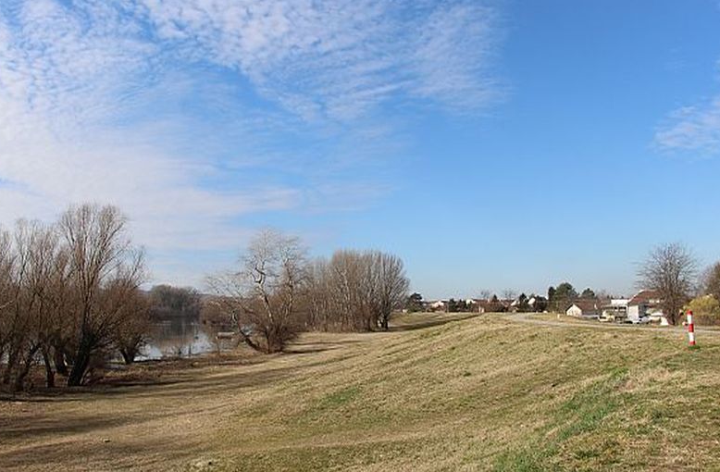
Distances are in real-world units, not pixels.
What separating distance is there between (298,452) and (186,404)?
1398 cm

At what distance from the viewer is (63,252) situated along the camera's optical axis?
3776 centimetres

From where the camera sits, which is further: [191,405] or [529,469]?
[191,405]

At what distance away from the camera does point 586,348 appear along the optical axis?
17585 millimetres

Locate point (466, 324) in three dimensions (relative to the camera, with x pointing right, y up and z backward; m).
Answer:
(4.99, -4.14, -31.65)

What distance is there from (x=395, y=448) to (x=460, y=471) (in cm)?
366

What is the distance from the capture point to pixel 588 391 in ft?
41.3

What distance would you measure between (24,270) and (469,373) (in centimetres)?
2561

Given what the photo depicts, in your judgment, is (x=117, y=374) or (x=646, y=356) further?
(x=117, y=374)

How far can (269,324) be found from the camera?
181 feet

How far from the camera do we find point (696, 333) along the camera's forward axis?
1764cm

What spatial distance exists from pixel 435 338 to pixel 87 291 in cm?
2049

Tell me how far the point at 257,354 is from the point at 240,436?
36.6 m

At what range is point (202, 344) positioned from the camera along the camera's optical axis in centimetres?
6702

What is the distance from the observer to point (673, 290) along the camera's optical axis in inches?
1868

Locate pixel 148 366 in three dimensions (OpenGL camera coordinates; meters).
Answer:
(-14.42, -8.93, -44.94)

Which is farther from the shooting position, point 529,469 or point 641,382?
point 641,382

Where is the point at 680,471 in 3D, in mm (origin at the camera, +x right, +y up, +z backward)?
(3018, -2220, -6509)

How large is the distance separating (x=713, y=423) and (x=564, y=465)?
6.90ft

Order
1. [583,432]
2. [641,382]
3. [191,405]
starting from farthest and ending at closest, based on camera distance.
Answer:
[191,405] → [641,382] → [583,432]

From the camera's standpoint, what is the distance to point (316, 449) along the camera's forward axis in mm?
14067

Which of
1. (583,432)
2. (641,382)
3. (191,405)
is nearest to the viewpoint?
(583,432)

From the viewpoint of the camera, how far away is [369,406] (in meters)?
18.6
